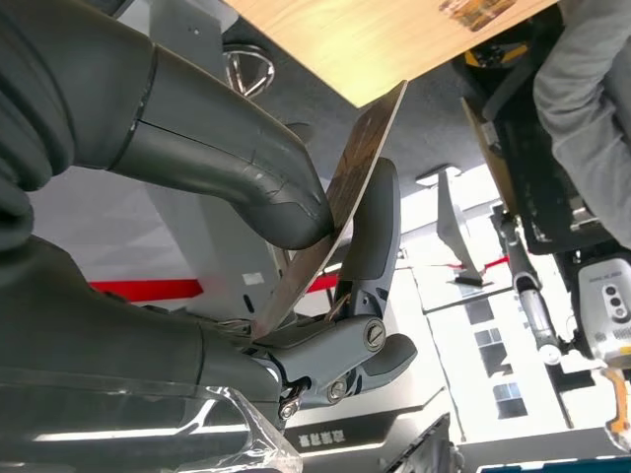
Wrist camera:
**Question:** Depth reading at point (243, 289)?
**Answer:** In this image, the depth of point (243, 289) is roughly 1087 mm.

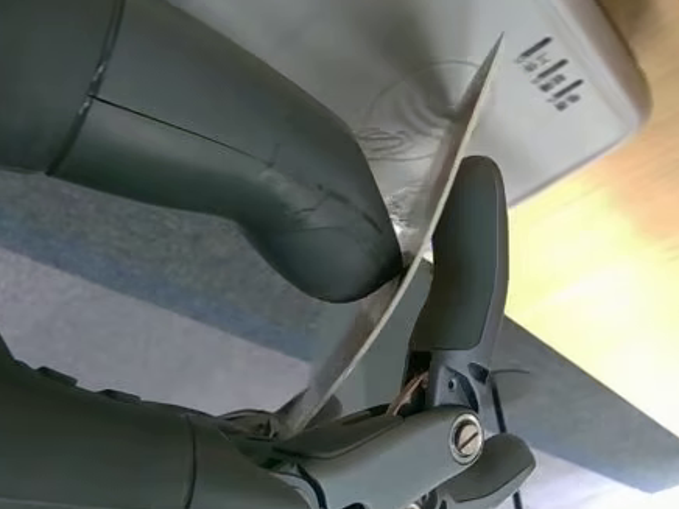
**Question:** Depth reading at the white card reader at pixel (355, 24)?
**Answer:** In this image, the depth of the white card reader at pixel (355, 24) is roughly 142 mm.

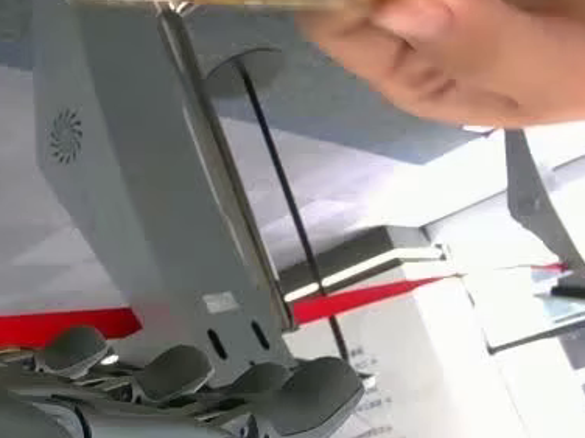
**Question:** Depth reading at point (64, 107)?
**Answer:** In this image, the depth of point (64, 107) is roughly 1143 mm.

